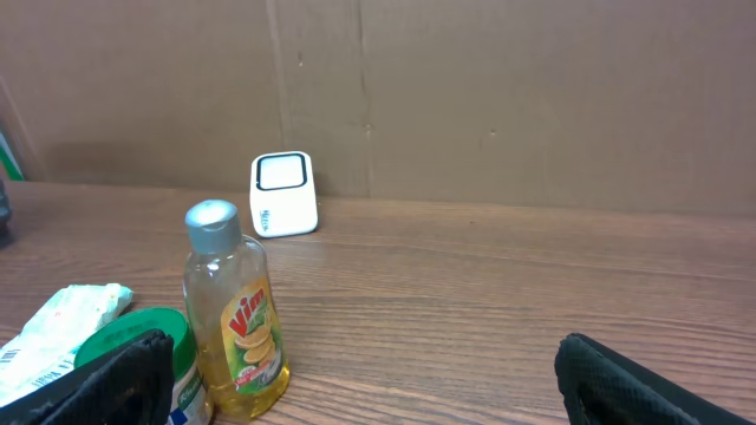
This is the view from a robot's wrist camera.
Is the gap between the fingertips and the yellow bottle smaller than 5 inches?
Answer: Nope.
